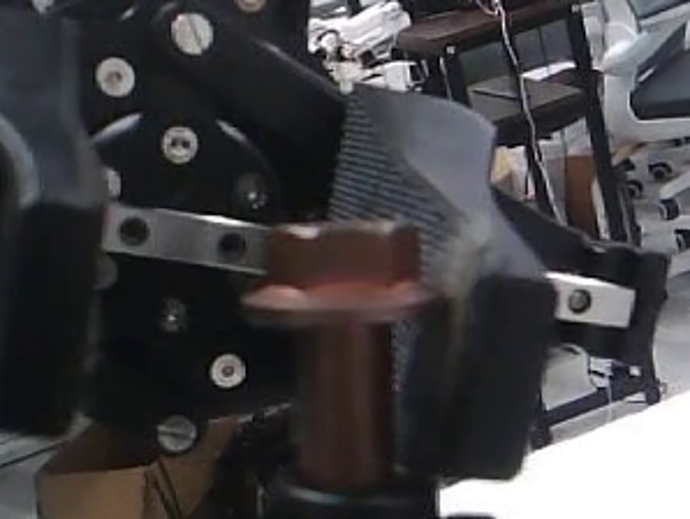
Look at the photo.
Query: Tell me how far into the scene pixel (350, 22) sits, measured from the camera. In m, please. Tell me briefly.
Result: 2.04 meters, roughly.
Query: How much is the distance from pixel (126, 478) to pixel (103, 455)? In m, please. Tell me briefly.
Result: Best guess: 0.21 meters.
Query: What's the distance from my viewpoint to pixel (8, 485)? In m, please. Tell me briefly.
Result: 2.76 meters, roughly.
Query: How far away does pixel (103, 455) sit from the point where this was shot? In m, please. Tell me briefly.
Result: Maybe 2.23 meters.
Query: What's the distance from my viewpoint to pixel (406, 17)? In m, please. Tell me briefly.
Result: Roughly 2.08 meters.
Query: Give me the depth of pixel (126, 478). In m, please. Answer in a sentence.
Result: The depth is 2.03 meters.
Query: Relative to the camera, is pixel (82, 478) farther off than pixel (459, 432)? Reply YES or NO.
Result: YES
